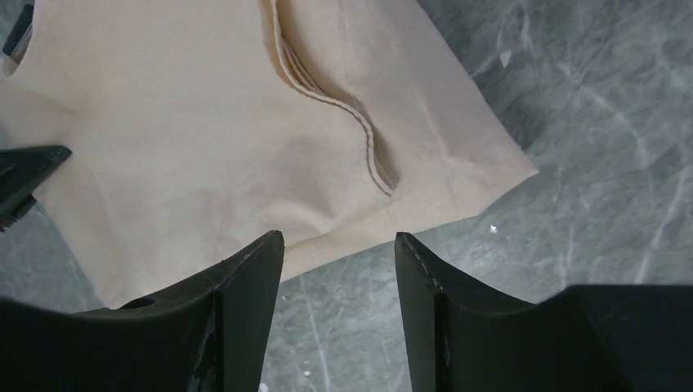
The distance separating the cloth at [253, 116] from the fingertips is 16.6 centimetres.
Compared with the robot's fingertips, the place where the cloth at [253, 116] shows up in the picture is higher.
